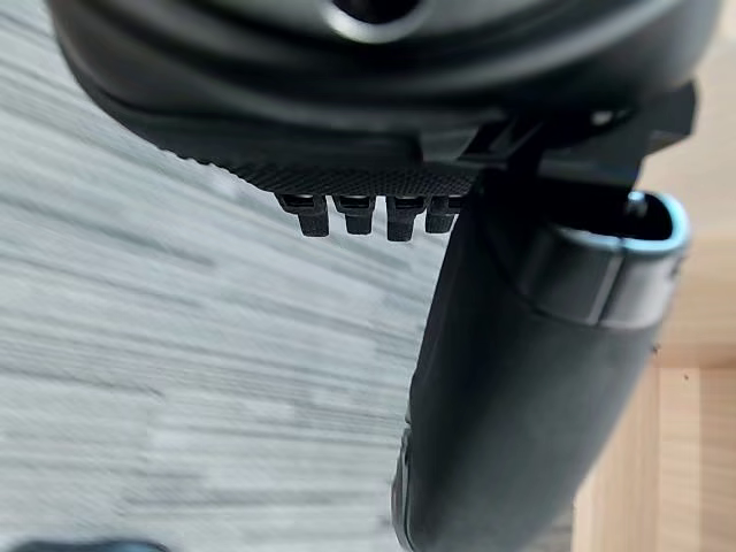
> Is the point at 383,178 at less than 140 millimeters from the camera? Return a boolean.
True
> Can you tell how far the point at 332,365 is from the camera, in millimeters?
Roughly 639 millimeters
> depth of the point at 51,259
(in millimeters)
Roughly 443 millimeters
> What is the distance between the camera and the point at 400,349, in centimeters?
Roughly 72.7 centimeters
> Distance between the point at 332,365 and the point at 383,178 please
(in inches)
Roughly 23.7 inches
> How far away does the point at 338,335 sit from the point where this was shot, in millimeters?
Roughly 652 millimeters
